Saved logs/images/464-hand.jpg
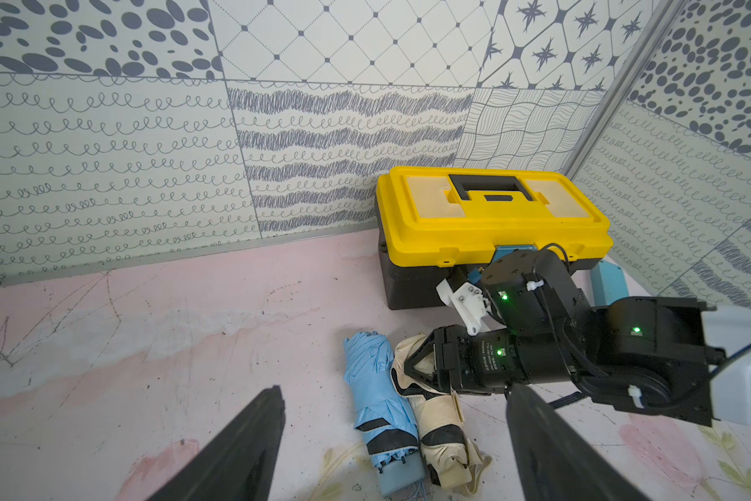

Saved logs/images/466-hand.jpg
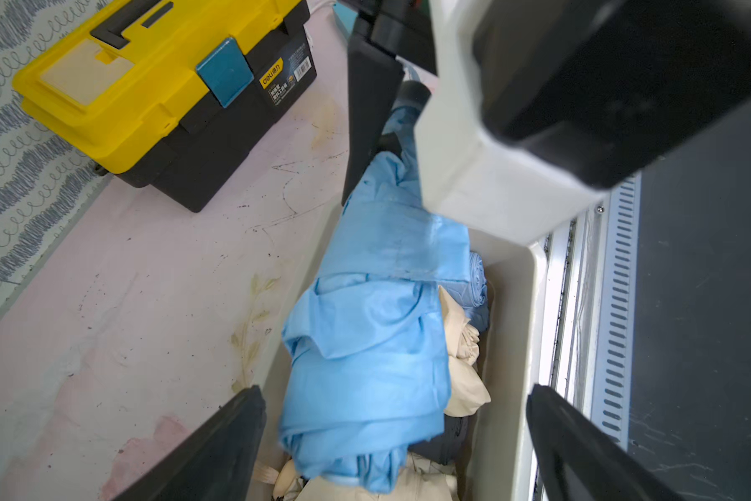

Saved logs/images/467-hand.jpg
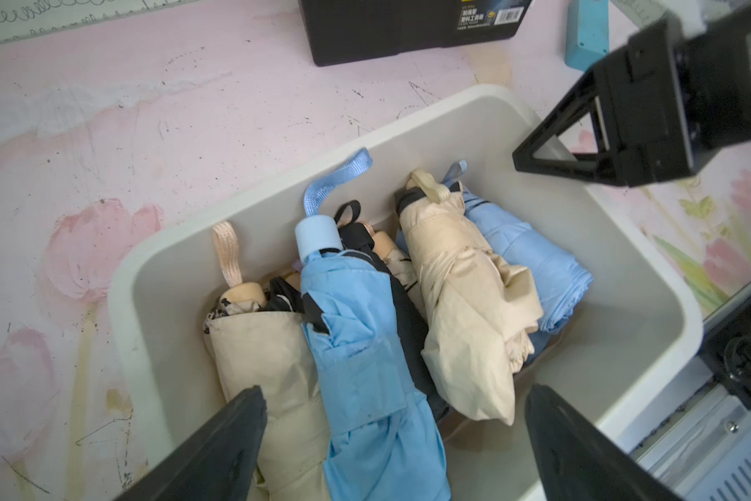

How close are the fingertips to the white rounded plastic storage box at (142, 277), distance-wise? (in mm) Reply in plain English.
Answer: I'd put it at 157 mm.
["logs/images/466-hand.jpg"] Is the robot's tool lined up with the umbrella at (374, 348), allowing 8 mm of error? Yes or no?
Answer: No.
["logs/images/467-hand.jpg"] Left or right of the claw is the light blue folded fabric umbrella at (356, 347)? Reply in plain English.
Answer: Pretty sure it's left.
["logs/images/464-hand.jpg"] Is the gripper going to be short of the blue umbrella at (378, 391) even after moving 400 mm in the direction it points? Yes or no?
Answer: No.
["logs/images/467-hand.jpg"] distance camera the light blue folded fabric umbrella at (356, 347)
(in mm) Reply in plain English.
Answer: The depth is 151 mm.
